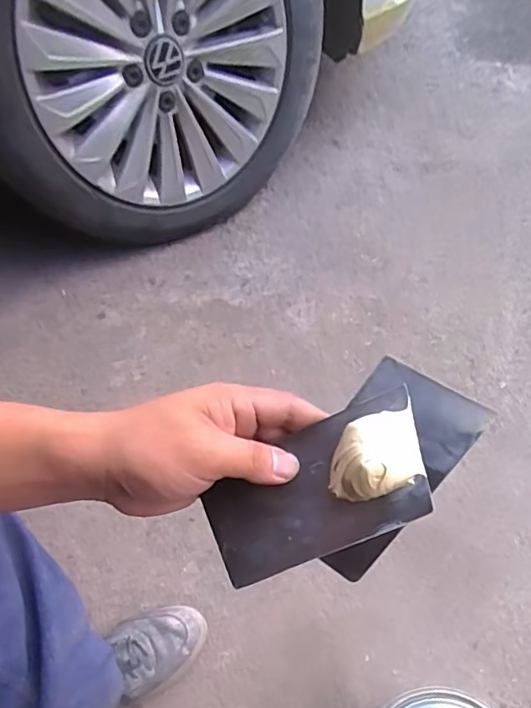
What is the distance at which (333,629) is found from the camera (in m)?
0.632

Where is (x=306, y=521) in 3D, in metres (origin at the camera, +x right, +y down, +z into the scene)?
(0.024, 0.102, 0.294)

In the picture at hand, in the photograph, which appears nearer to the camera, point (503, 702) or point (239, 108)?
point (503, 702)

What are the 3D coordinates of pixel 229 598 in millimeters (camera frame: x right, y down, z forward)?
(-50, 347, 680)

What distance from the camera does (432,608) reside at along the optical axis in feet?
2.043

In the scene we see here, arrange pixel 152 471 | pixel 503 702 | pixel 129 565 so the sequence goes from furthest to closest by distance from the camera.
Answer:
1. pixel 129 565
2. pixel 503 702
3. pixel 152 471

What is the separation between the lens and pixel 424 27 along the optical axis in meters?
1.699

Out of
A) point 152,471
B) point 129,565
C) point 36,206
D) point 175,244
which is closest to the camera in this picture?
point 152,471

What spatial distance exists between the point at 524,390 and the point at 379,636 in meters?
0.479

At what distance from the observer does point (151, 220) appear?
44.88 inches

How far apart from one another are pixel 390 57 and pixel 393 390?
147.6 centimetres

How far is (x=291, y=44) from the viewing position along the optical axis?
3.586 feet

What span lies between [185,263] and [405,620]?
2.663 feet

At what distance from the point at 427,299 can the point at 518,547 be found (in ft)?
1.630

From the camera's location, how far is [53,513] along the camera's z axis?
2.591ft

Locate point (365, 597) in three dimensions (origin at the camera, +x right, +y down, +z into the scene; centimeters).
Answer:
(13.5, 33.8, 65.3)

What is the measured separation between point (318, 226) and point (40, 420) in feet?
3.292

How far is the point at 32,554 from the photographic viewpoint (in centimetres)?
45.1

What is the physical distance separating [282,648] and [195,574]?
0.163 metres

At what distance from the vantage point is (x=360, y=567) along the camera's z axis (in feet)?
1.022

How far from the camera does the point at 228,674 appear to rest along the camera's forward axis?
61.0cm

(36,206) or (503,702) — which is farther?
(36,206)

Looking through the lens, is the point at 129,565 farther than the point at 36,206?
No
